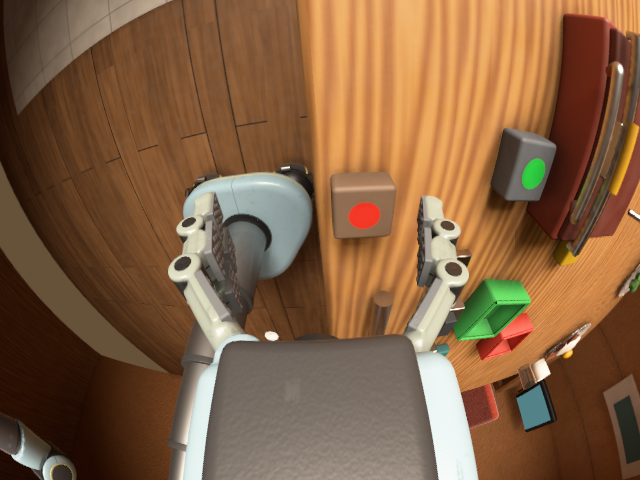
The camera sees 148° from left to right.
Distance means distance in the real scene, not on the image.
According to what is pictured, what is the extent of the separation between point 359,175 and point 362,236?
49 mm

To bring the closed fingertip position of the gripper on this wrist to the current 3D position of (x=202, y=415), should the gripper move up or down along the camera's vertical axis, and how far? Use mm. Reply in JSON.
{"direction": "down", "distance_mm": 56}

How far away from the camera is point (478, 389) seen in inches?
41.89

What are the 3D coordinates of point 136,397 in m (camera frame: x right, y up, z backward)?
(-2.897, -2.487, -2.596)

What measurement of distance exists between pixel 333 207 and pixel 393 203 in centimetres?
4.5

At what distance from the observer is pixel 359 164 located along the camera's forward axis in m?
0.19

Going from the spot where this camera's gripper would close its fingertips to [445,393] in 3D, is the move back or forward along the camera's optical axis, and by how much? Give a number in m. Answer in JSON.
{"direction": "back", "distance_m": 0.102}

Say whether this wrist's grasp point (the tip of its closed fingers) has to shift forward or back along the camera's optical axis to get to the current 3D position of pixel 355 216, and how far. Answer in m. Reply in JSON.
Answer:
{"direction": "forward", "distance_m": 0.039}

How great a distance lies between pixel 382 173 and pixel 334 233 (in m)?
0.06

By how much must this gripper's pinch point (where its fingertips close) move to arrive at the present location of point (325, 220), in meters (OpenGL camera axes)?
(0.004, 0.002, -0.079)

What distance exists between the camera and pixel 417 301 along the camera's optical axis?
0.31m

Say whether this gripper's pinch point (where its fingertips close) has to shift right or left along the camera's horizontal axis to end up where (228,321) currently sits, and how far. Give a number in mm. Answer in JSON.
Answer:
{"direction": "left", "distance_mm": 29}

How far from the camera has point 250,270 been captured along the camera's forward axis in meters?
0.71

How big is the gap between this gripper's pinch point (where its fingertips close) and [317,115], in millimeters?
76

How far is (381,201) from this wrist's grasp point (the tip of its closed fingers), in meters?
0.06

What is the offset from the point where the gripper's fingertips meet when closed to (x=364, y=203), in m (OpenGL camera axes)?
(0.031, 0.011, -0.032)

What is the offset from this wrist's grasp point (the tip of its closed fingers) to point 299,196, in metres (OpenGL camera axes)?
(-0.068, 0.128, -0.663)

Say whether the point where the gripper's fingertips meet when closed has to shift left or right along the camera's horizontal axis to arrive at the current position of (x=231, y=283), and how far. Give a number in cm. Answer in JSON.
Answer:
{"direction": "left", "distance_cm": 4.4}

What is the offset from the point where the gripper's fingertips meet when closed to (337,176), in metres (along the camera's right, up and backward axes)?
(0.013, 0.033, -0.039)

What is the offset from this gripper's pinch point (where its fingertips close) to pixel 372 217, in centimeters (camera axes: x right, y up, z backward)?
(3.9, 0.2, -4.0)
